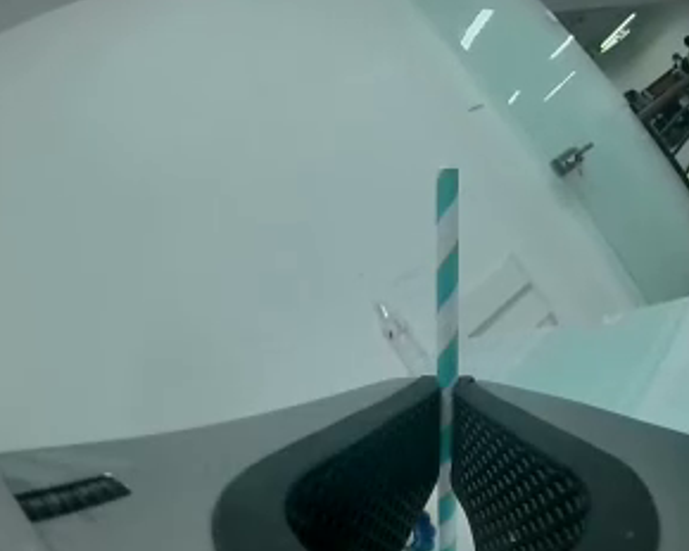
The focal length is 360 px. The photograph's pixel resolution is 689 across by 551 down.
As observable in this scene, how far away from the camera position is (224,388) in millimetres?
923

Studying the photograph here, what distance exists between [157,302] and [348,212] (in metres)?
0.56

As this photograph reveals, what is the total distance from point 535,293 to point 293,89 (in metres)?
1.05

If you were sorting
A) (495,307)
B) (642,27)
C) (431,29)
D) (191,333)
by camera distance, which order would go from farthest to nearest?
(642,27)
(431,29)
(495,307)
(191,333)

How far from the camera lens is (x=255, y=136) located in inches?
41.75

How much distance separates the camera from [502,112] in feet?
3.95

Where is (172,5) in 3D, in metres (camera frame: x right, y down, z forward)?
(-0.717, -0.949, 1.123)

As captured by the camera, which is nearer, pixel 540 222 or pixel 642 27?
pixel 540 222

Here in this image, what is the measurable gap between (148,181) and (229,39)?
0.58m

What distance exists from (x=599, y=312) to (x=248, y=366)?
3.724 ft

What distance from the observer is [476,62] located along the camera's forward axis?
47.54 inches

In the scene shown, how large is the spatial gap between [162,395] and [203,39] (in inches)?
43.61

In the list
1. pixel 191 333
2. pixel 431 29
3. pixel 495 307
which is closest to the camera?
pixel 191 333

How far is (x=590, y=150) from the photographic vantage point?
1.18 meters

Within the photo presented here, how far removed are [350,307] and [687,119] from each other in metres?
3.60

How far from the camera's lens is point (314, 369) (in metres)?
0.96

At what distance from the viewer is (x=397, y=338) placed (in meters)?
0.99

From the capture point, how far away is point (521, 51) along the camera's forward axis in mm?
1260

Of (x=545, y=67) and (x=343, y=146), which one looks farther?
(x=545, y=67)

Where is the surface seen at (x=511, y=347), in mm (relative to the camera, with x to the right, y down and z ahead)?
(308, 149, 640)

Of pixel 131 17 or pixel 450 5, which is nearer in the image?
pixel 131 17

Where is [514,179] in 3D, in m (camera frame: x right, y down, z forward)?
(0.600, -0.334, 1.150)

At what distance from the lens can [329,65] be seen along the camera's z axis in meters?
1.15
